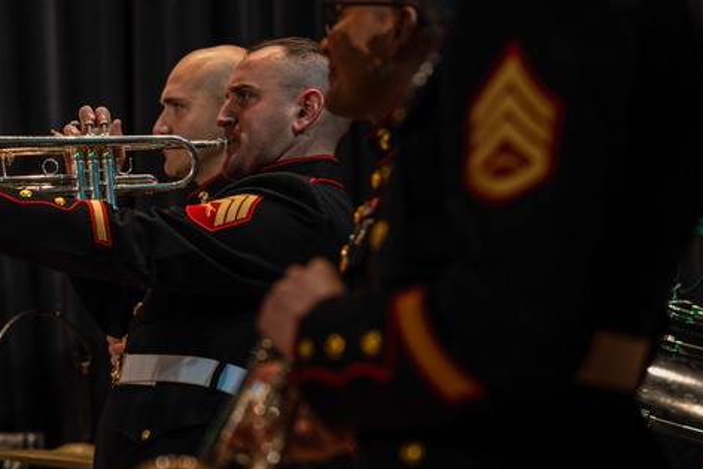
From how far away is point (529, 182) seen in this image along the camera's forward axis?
2.88 m

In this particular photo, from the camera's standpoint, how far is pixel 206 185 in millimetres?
7078

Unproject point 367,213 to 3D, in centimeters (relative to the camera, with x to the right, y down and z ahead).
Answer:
(2, -2, 387)

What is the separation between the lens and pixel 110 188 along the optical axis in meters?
7.31

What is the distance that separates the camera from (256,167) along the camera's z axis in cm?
666

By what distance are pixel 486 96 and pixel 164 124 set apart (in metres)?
4.34

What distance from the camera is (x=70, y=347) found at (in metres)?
12.2

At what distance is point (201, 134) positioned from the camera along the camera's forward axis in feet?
23.6

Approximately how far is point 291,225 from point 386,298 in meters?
3.14

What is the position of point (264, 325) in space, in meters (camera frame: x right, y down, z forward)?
(-0.09, 0.09, 3.36)

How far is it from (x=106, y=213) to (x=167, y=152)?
143 cm

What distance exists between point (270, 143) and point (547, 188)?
378 cm

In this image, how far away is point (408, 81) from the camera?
3.91 metres

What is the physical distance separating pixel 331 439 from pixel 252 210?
2827 mm

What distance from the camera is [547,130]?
2890mm

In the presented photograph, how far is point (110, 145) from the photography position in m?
7.20

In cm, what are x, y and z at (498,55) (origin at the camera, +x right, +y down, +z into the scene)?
(13, -16, 299)
